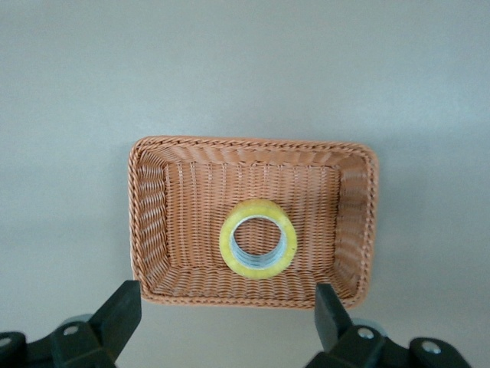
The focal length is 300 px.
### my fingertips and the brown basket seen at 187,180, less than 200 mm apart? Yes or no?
No.

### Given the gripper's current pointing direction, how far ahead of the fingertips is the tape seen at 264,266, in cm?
26.9 cm.

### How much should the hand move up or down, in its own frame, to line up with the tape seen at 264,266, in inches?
Down: 3.1 in.

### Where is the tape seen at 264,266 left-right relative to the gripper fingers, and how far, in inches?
Right: 1.4 in.

